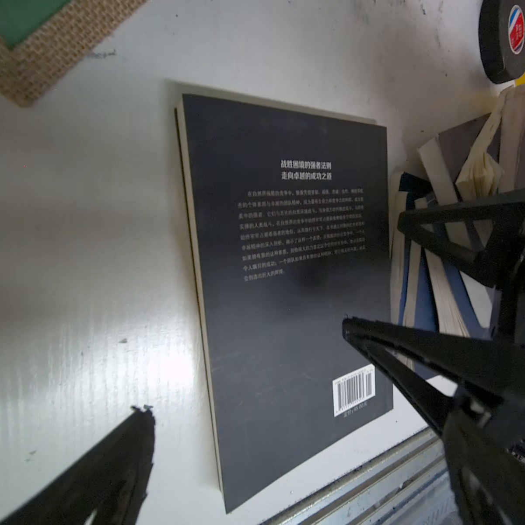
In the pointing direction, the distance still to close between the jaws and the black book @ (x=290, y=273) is 4 in.
